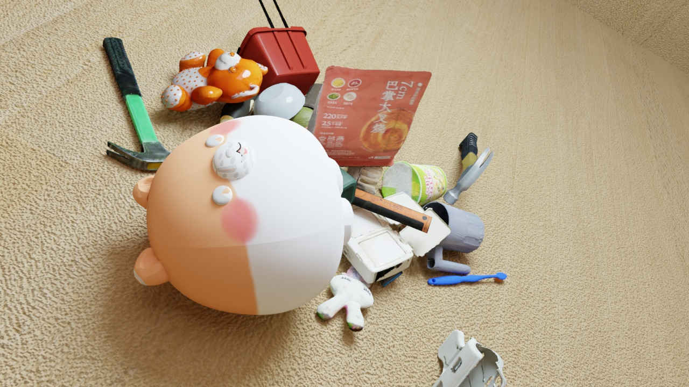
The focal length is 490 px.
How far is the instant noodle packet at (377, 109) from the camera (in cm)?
80.4
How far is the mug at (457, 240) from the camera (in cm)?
91.6
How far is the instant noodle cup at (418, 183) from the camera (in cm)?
97.7
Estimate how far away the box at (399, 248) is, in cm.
85.1
